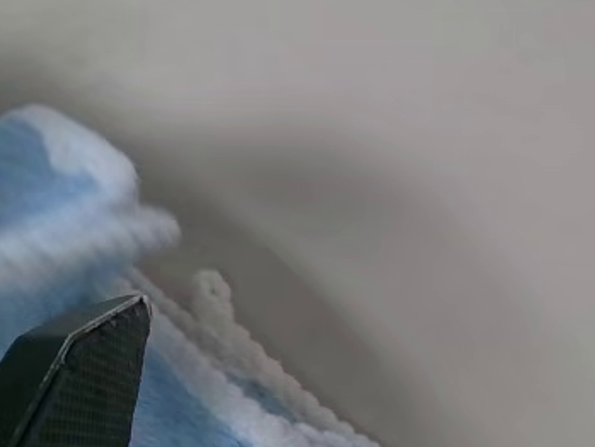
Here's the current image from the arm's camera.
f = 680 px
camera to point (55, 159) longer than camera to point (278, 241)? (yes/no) no
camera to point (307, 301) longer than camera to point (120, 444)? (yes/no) yes
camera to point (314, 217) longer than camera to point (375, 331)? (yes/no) yes
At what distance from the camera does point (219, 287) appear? 203 mm
